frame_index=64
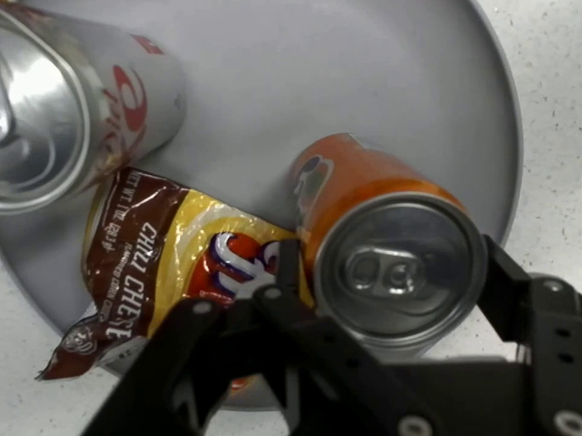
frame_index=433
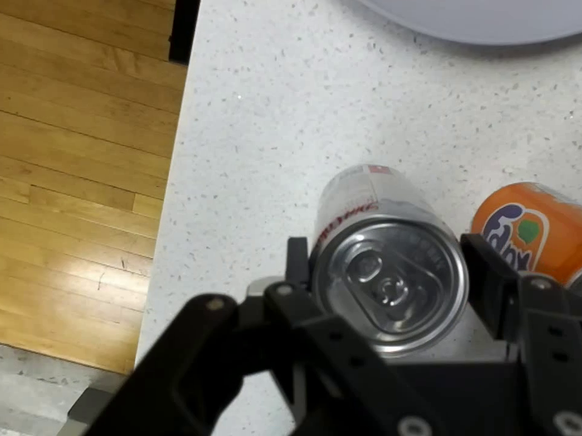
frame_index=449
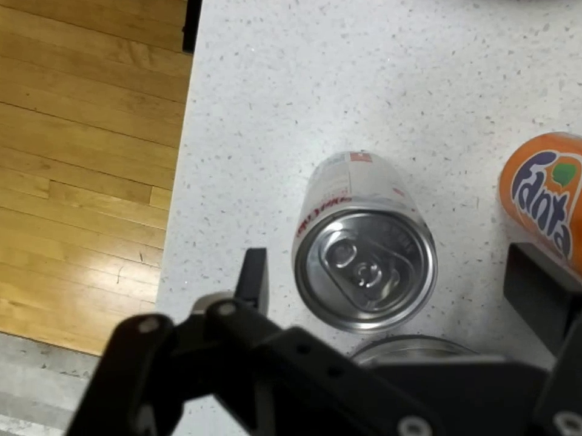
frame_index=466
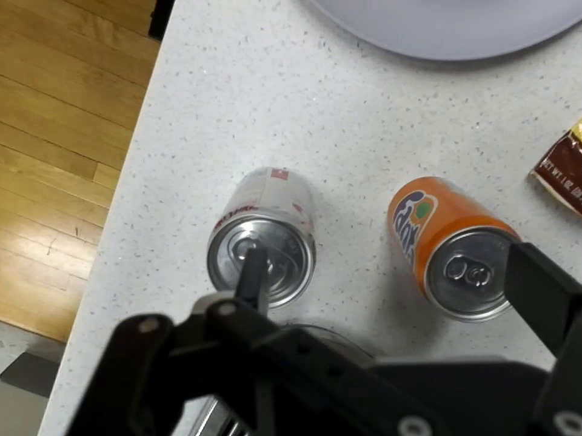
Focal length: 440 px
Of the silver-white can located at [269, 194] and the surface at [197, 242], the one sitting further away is the surface at [197, 242].
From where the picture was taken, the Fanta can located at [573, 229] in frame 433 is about 18.3 cm away.
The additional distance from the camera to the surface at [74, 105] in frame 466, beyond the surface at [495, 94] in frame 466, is 86.3 cm.
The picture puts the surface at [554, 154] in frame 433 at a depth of 25.2 cm.
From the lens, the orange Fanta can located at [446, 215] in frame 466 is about 23.3 cm away.
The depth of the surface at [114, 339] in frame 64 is 20.7 cm.
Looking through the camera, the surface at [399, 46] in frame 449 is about 23.6 cm away.
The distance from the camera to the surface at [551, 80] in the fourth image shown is 28.9 cm.
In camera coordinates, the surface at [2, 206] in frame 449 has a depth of 126.4 cm.
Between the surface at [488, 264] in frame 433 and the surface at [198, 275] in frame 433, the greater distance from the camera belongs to the surface at [198, 275] in frame 433.
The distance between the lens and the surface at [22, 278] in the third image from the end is 130.5 cm.
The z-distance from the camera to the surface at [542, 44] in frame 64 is 21.3 cm.
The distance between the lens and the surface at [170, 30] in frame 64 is 20.6 cm.
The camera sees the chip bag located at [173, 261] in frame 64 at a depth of 22.4 cm.
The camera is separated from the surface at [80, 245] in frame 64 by 24.0 cm.
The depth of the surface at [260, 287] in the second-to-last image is 13.2 cm.
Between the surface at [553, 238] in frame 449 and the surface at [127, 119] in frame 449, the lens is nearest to the surface at [553, 238] in frame 449.
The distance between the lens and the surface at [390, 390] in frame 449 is 7.7 cm.
